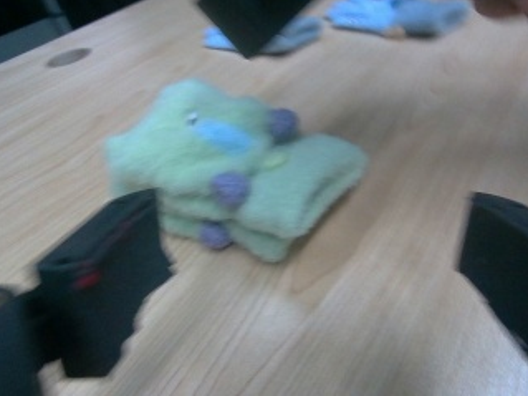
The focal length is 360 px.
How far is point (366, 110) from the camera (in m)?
0.240
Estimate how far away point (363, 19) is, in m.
0.328
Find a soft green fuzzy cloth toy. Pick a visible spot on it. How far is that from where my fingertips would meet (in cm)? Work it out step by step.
Where the fingertips would meet: pixel (308, 221), depth ~ 11.4 cm
Soft green fuzzy cloth toy: pixel (250, 179), depth ~ 17.4 cm
Ahead = object depth - fingertip depth = 17.4 - 11.4 = 6.0 cm
Right of the fingertips ~ -2.3 cm
Down from the fingertips ~ -1.6 cm
Straight-line distance = sqrt(ahead**2 + right**2 + down**2) = sqrt(6.0**2 + (-2.3)**2 + (-1.6)**2) = 6.6 cm
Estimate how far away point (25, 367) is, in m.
0.052
